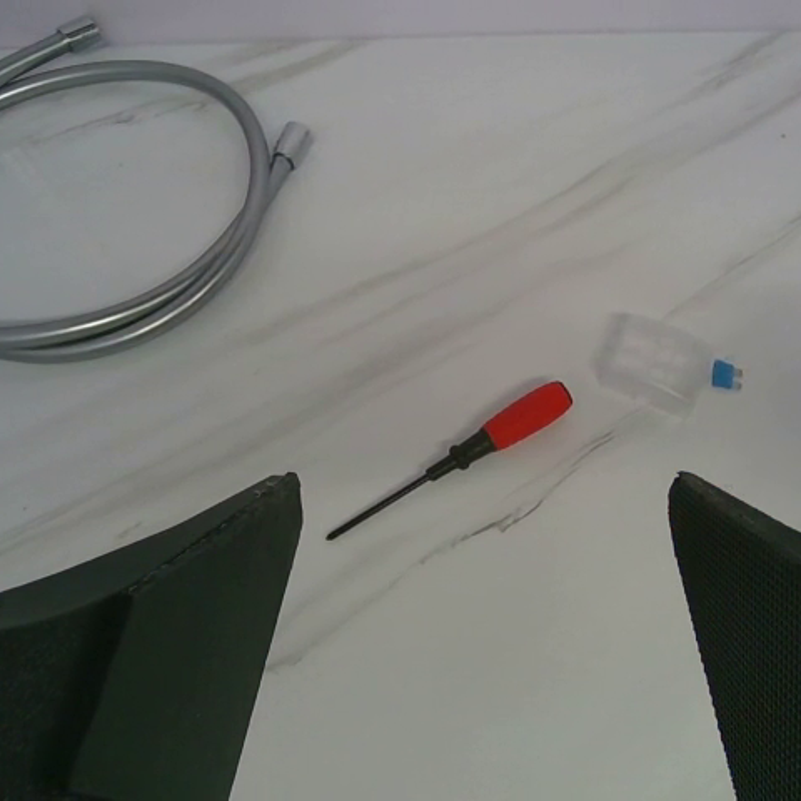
**Question:** My fingers vs the red-handled screwdriver: how far apart, left to right?
**Answer:** 4.5 cm right

**Question:** Tell me the along-axis distance from the gripper's tips to the red-handled screwdriver.
**Answer:** 17.2 cm

